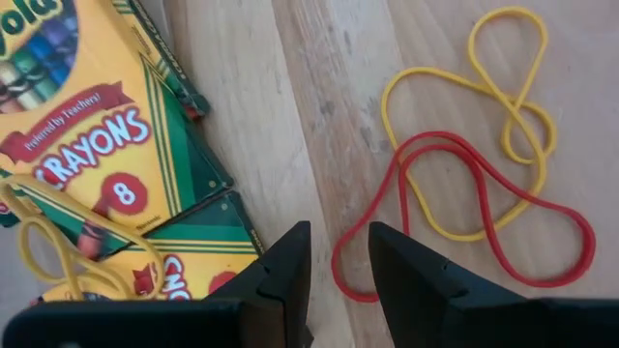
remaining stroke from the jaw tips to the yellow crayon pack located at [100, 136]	1.2 cm
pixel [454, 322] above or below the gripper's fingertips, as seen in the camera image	below
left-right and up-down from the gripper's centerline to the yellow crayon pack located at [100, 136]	left by 8.6 cm; up by 3.1 cm
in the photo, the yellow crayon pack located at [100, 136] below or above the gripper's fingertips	above
